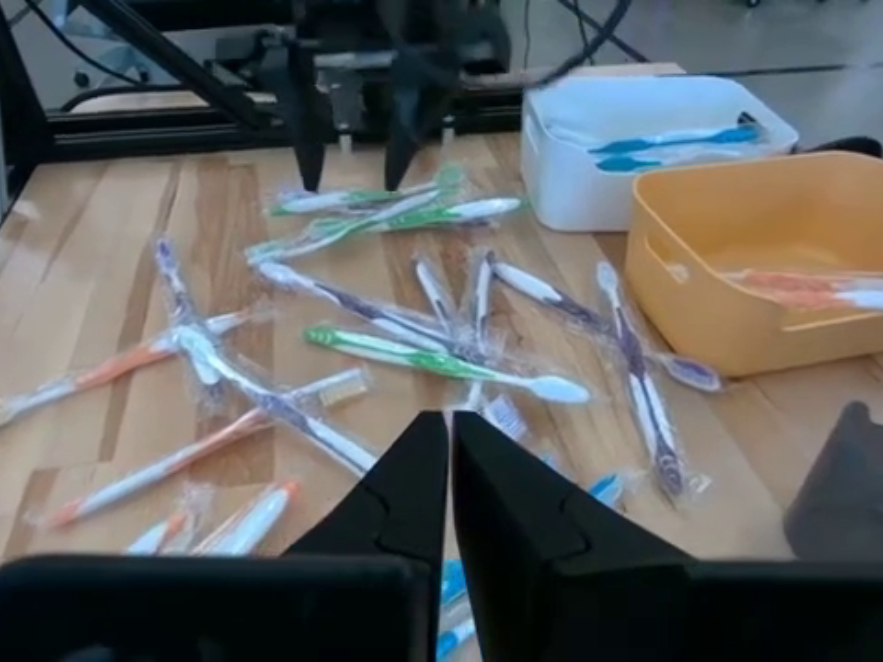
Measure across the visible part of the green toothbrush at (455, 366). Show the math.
Actual span ≈ 18.7 cm
Edge pixels: (304, 332), (589, 396)
Span in the image = sqrt((589 - 304)^2 + (396 - 332)^2) = 292 px
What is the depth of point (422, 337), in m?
0.39
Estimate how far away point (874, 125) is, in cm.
270.5
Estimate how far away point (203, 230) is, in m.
0.50
